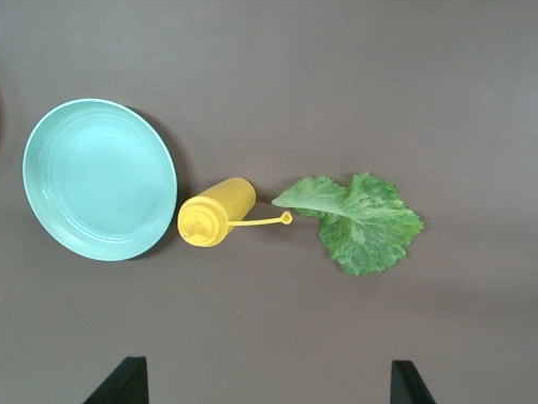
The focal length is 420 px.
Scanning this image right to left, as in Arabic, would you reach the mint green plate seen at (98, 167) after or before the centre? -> after
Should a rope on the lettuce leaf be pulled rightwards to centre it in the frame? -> no
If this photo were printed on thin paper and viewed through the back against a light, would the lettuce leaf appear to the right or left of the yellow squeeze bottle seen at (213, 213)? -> left
